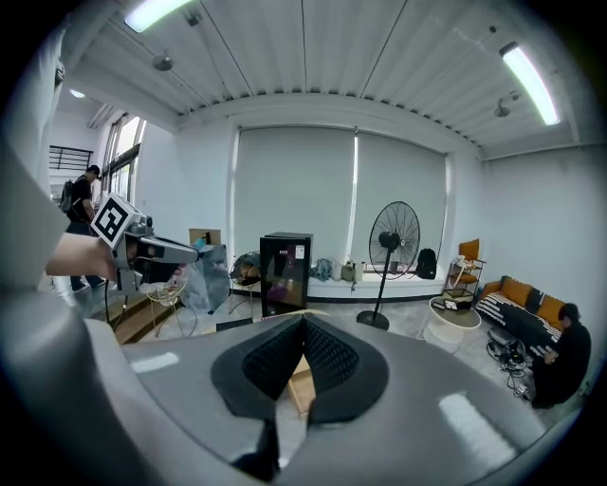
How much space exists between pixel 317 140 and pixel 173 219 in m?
2.555

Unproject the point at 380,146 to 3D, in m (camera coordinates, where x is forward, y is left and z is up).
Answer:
(1.715, -1.128, 1.398)

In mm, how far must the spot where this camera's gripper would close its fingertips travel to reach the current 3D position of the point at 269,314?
1268

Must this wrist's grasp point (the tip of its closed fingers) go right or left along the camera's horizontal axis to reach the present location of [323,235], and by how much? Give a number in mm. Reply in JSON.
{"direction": "right", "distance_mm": 293}

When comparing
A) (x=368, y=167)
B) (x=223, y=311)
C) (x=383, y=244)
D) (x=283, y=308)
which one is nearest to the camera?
(x=283, y=308)

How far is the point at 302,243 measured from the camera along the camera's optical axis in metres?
1.056

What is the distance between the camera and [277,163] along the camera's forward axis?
1.841m

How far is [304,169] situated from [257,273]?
1.510 meters

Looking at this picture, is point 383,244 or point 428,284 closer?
point 383,244

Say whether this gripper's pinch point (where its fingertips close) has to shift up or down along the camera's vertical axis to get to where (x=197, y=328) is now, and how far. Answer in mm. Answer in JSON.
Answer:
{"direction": "down", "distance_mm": 900}

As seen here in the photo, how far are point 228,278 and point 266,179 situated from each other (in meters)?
1.532

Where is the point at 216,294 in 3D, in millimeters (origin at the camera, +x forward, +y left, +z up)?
(1631, 1131, -685)

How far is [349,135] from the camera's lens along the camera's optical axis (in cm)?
171.5

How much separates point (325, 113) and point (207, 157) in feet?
5.786

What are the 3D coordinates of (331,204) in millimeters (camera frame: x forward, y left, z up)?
(1918, -384, 519)

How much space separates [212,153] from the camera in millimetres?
1653

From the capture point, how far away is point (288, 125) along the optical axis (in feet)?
5.676

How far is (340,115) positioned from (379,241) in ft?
5.615

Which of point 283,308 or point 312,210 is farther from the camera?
point 312,210

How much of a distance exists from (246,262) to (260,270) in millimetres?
698

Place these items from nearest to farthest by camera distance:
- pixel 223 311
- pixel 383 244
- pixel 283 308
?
pixel 283 308 < pixel 383 244 < pixel 223 311

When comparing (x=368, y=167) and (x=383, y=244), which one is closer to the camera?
(x=383, y=244)

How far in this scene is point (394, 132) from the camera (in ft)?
5.211

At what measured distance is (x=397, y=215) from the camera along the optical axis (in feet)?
3.993

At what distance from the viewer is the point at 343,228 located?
6.474 feet

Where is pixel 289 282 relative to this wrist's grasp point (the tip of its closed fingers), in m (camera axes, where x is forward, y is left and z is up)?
(1.015, 0.105, -0.272)

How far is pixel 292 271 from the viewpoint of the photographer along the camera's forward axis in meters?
1.100
